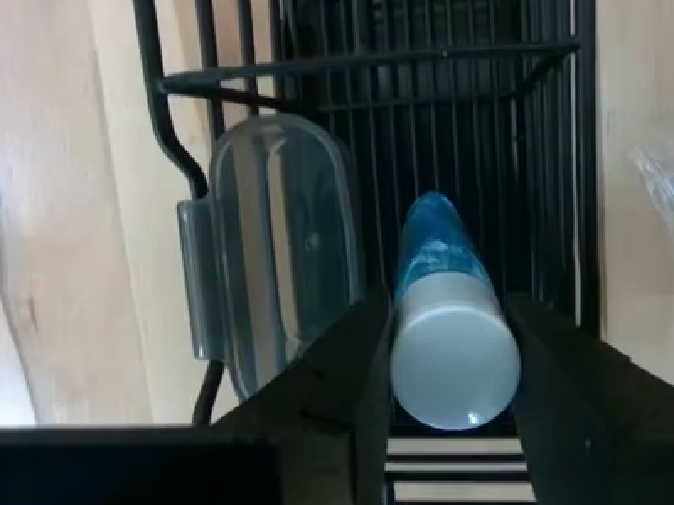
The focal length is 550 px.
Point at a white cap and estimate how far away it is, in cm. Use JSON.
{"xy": [454, 362], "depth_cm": 8.5}
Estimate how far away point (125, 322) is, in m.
0.229
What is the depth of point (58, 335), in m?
0.235
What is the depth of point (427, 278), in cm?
9.8
